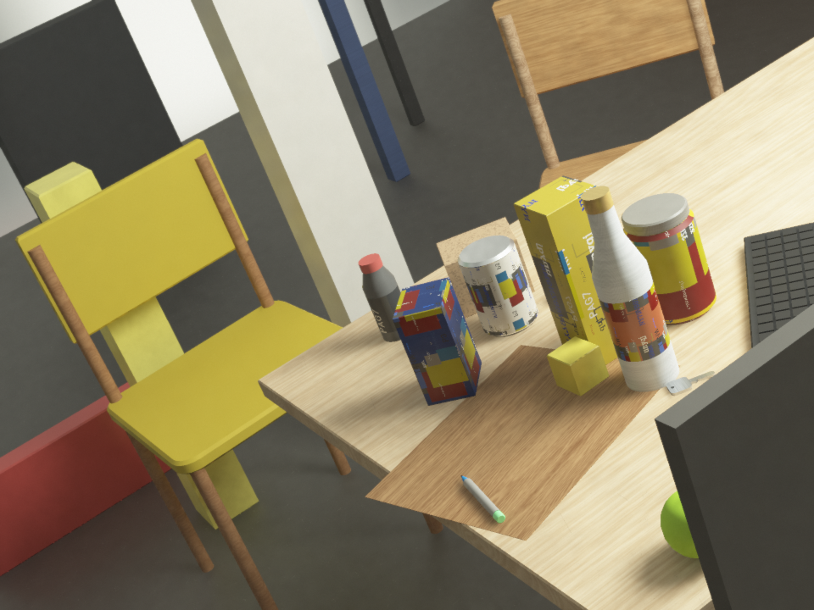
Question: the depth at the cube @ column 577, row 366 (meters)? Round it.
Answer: 1.4

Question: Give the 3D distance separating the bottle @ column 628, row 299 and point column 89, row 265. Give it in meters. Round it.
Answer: 1.4

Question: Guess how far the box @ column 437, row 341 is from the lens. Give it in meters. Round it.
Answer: 1.5

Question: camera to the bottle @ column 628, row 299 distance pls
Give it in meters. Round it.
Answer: 1.3

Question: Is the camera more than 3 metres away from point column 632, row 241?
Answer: no

